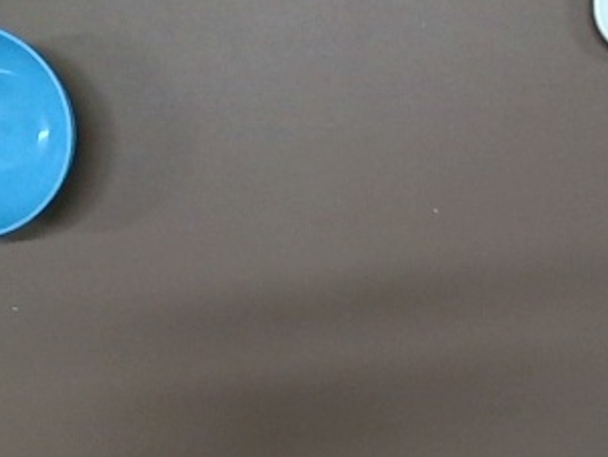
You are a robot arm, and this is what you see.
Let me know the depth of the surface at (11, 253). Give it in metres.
0.553 m from the camera.
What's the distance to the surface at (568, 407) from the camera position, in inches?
Around 21.8 in.
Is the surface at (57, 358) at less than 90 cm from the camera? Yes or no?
yes
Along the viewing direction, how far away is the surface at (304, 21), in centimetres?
Maybe 52.7 cm.
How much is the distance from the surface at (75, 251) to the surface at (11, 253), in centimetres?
Straight line: 4.6 cm.
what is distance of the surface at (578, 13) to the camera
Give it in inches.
Depth: 20.5 in.
